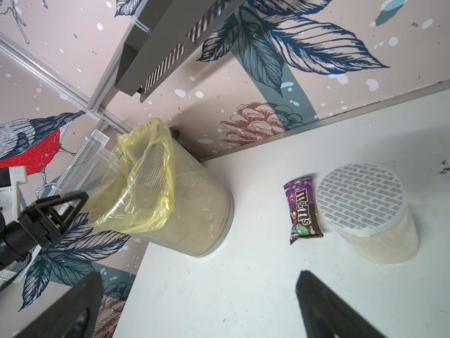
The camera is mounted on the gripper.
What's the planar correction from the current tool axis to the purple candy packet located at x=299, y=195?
19.7 cm right, 13.4 cm down

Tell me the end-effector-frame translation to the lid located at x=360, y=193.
18.7 cm right, 4.0 cm down, 13.4 cm forward

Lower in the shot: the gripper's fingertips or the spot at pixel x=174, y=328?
the spot at pixel x=174, y=328

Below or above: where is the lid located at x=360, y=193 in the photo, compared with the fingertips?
above

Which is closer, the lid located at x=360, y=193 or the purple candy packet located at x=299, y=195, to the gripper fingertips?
lid

